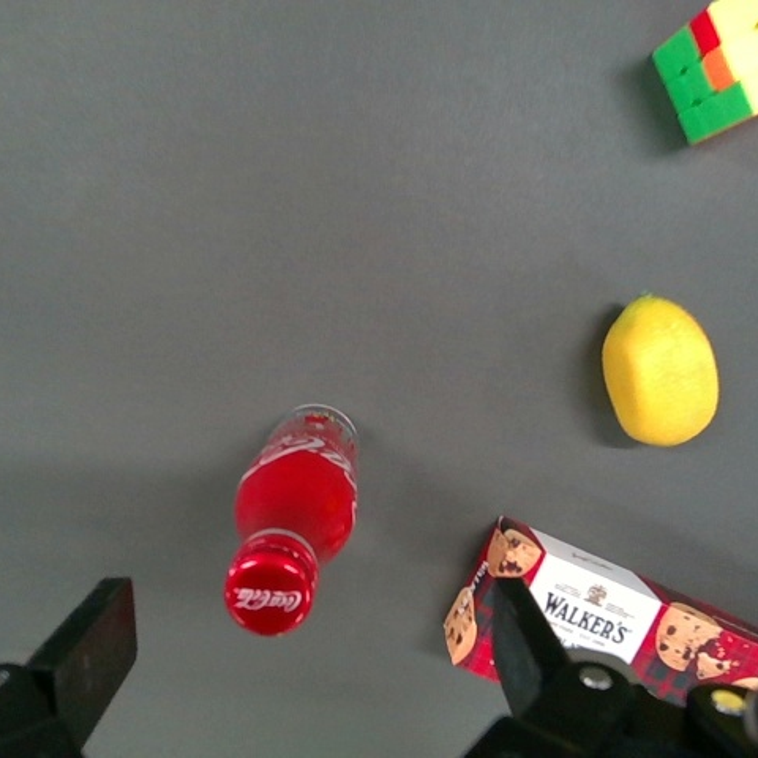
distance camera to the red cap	7.4 inches
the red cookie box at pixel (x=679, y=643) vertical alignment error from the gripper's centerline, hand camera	4.7 inches down
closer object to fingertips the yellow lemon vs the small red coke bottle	The small red coke bottle
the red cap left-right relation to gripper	Left
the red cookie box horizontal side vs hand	Right
